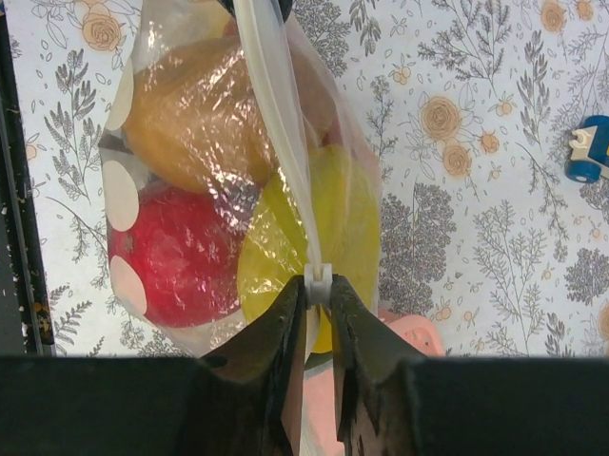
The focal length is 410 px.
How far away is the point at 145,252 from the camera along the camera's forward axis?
16.7 cm

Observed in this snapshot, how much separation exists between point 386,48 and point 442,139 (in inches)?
3.68

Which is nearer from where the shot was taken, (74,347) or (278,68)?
(278,68)

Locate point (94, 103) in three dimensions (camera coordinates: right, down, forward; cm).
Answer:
(-15.6, -9.3, 31.1)

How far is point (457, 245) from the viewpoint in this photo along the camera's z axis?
377mm

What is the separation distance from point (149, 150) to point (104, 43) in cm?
21.0

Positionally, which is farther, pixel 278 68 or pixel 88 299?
pixel 88 299

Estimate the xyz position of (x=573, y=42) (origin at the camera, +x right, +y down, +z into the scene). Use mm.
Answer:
(267, -185, 396)

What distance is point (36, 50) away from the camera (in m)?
0.303

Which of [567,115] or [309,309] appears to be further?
[567,115]

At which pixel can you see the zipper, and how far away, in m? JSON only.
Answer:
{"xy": [280, 133], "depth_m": 0.119}

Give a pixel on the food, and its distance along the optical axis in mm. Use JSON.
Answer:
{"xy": [180, 252], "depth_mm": 162}

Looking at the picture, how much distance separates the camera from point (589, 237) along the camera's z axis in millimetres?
408

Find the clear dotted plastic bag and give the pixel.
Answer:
(180, 142)

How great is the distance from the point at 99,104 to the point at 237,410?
32.6cm

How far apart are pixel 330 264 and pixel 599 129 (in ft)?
1.193

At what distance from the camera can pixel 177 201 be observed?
15.9cm

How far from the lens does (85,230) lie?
0.313 metres

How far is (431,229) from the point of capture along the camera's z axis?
0.371 meters

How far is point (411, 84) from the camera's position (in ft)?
1.188
